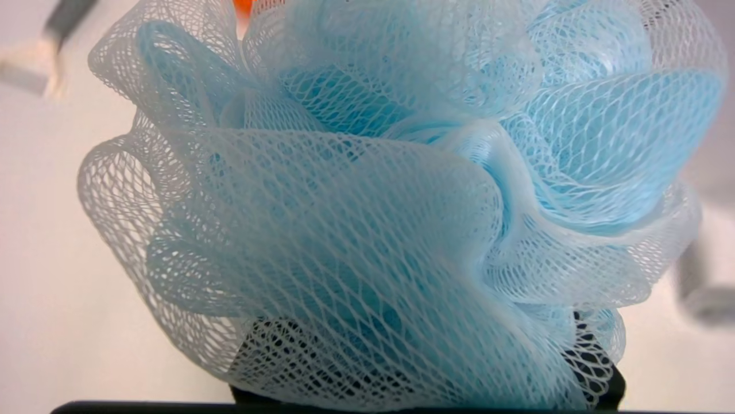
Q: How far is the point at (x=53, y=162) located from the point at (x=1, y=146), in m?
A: Close to 0.049 m.
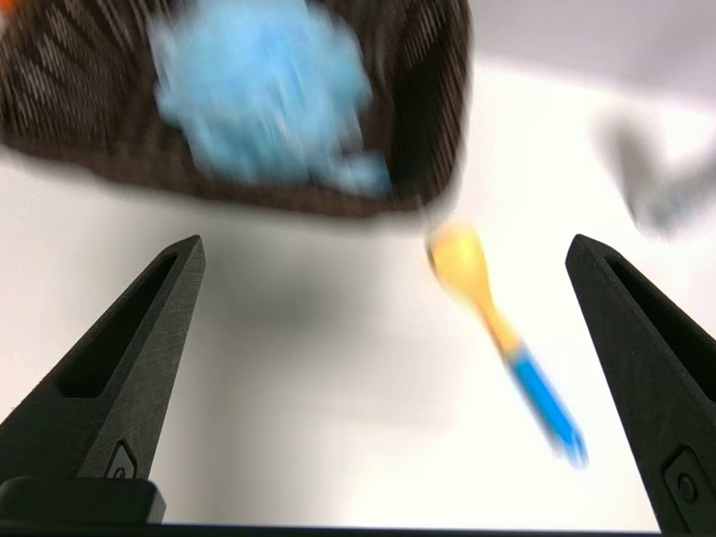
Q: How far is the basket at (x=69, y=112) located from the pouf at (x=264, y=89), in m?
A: Close to 0.158 m.
